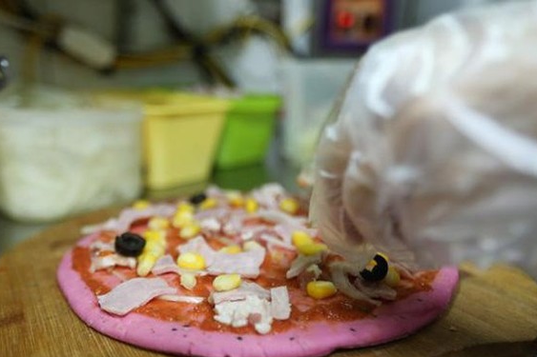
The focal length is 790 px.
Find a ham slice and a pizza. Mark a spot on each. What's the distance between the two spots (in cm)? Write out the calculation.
Ham slice: pixel (227, 260), depth ≈ 51.5 cm
Pizza: pixel (240, 281), depth ≈ 48.8 cm
Difference across the image ≈ 1.5 cm
Depth difference = 51.5 − 48.8 = 2.7 cm
Straight-line distance = √(difference across the image² + depth difference²) = √(1.5² + 2.7²) = 3.1 cm
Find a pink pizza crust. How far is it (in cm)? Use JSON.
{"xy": [258, 344], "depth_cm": 43.5}
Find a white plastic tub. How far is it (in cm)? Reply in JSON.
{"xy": [61, 159], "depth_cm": 64.0}
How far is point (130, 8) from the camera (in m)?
0.864
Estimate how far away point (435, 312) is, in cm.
47.3
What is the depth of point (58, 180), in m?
0.647
